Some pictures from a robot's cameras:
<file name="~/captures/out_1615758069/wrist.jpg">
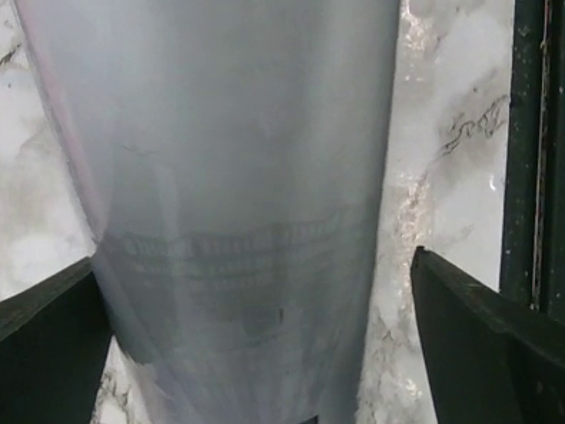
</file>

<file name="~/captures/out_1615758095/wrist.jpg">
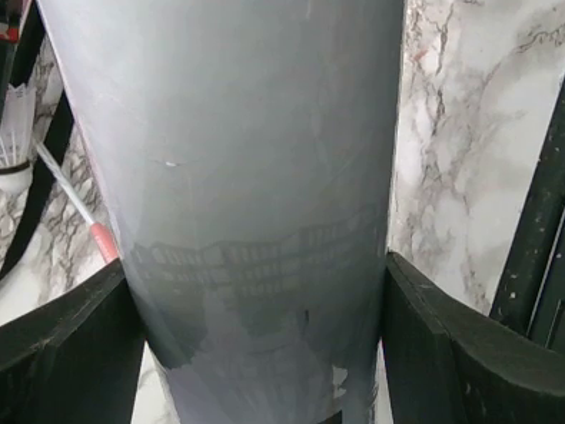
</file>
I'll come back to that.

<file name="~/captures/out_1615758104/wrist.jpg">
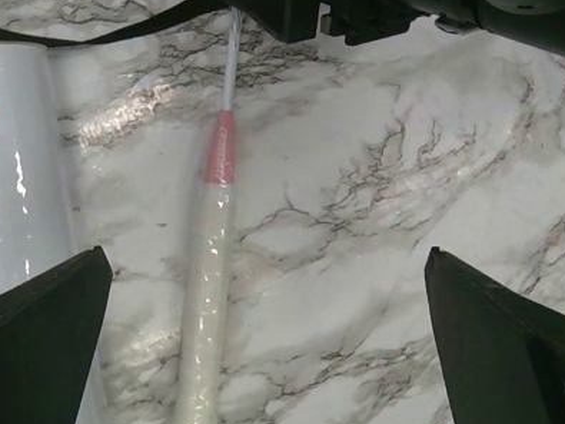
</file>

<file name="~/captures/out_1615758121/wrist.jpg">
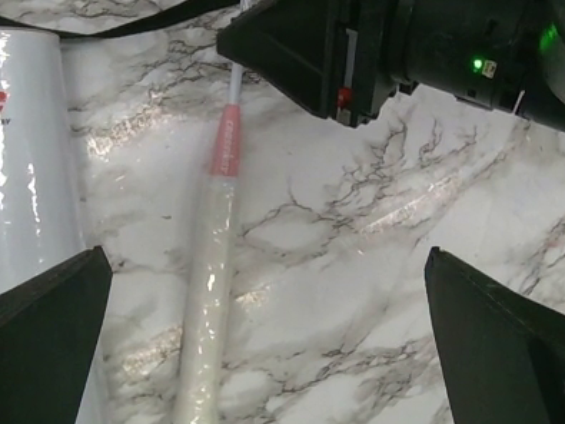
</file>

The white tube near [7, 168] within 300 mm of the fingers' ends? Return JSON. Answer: {"answer": true}
